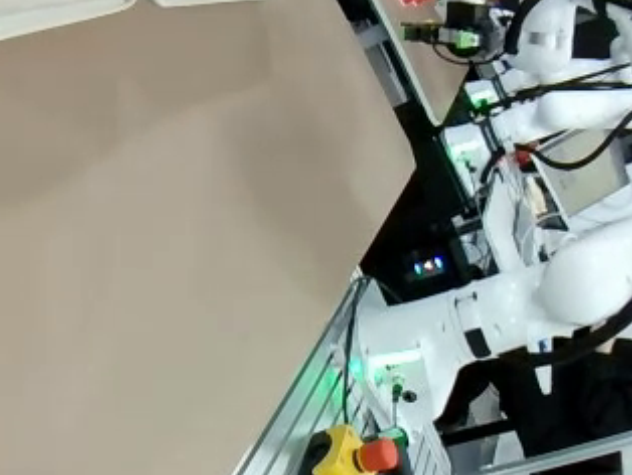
Q: Estimate the distance between the camera and the emergency stop at pixel x=351, y=463.
A: The camera is 32.1 in from the emergency stop at pixel x=351, y=463.
Q: What depth does the camera see the spot at x=47, y=85 at?
A: Maybe 17.2 in.
Q: How much distance separates the camera from the spot at x=467, y=319?
A: Approximately 40.2 in.
Q: How far is the spot at x=168, y=445 from where the picture was taken?
A: The spot at x=168, y=445 sits about 16.4 in away.
Q: Give the depth of the spot at x=21, y=385 relative to the camera.
A: Maybe 13.2 in.
Q: Range to the spot at x=467, y=194?
A: Around 79.8 in.
Q: What's the distance from my viewpoint to the spot at x=252, y=166?
A: Close to 25.6 in.
Q: Depth estimate for the spot at x=180, y=363, please.
A: Looks like 18.0 in.
